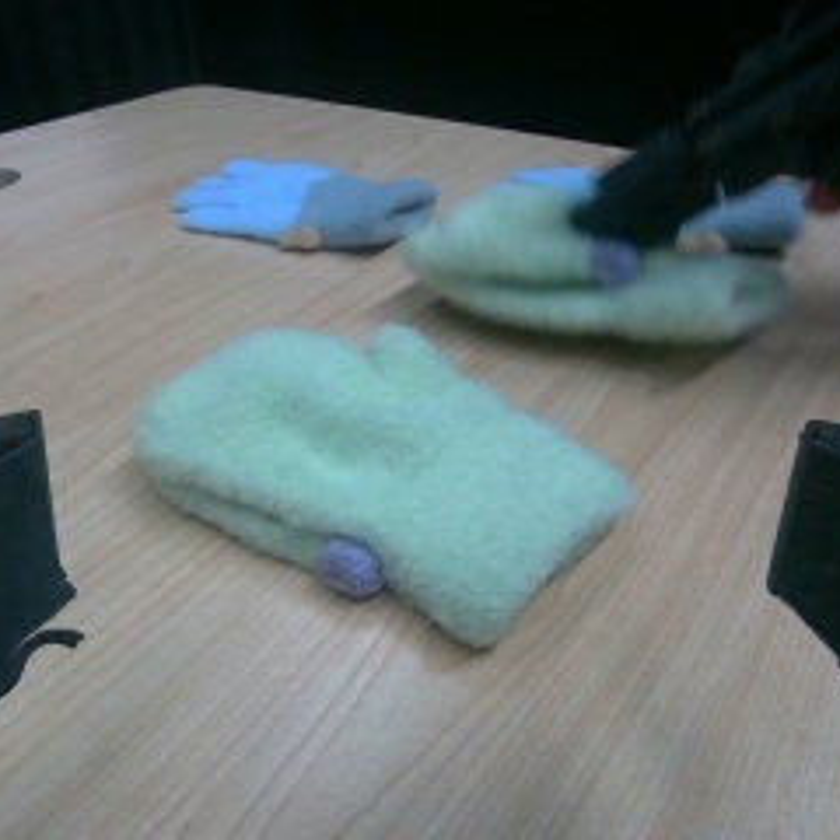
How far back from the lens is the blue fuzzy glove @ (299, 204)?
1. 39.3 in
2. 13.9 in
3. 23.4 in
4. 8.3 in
2

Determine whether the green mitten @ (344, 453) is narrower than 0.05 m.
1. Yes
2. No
2

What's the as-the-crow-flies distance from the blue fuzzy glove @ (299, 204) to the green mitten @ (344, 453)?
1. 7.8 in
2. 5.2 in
1

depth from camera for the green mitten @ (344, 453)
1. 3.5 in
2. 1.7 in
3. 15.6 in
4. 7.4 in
4

